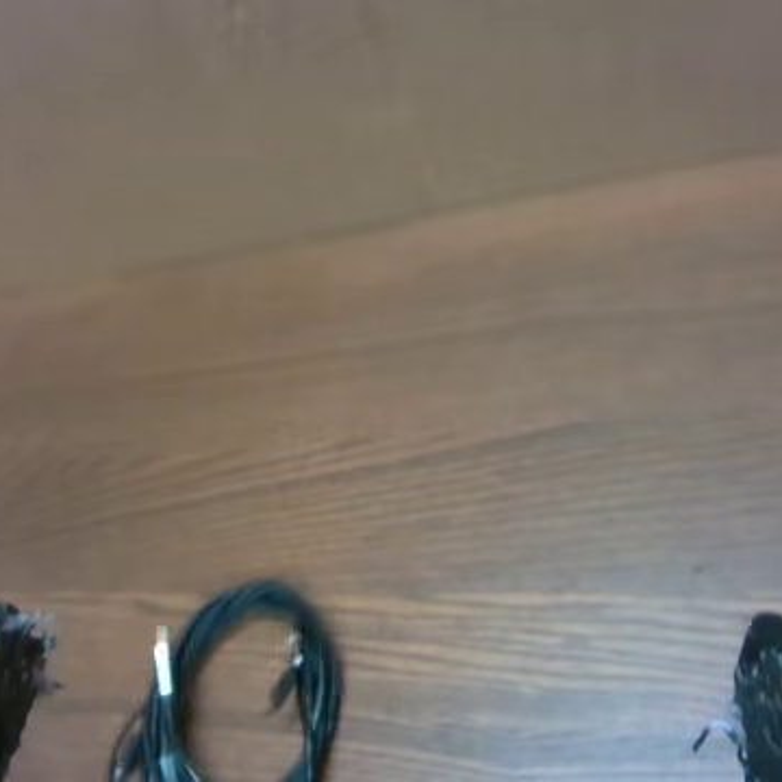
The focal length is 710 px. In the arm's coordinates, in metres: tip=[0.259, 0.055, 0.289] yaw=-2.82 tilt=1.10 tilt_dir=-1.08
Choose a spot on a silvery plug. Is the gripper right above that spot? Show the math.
Silvery plug: pixel (161, 650)
Going straight down, the gripper lands: below the picture
Error right in the picture ≈ -0.263 m
Error up in the picture ≈ 0.108 m
Picture right, in the arm's axes = (cos(yaw), sin(yaw)) = (cos(-2.82), sin(-2.82)) = (-0.949, -0.316)
Picture up, in the arm's axes = (-sin(yaw), cos(yaw)) = (0.316, -0.949)
Move = error right × picture right + error up × picture up = -0.263 × (-0.949, -0.316) + 0.108 × (0.316, -0.949) = (0.284, -0.019) m
Target = tip + move = (0.259, 0.055) + (0.284, -0.019) = (0.543, 0.036) m
Length of the move = √(0.284² + (-0.019)²) = 0.285 m
Lined up (within 0.02 m)? 0.285 ≥ 0.02, so no
